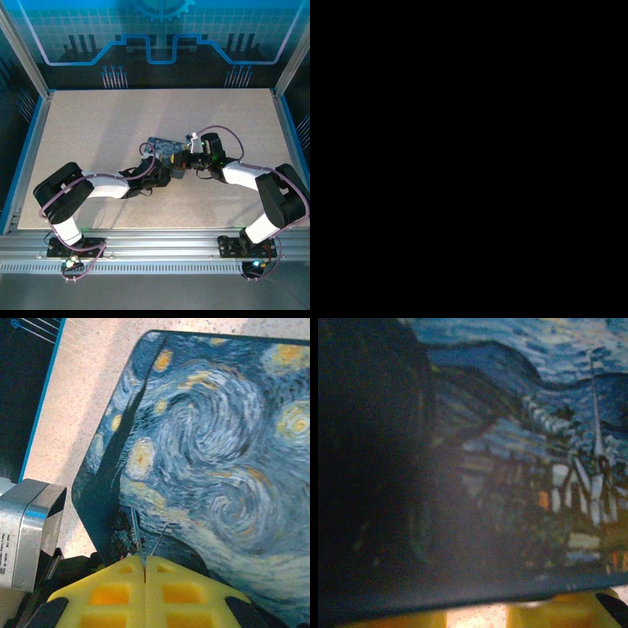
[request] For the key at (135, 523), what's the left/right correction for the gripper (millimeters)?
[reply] left by 5
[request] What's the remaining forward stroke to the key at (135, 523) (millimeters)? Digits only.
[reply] 36
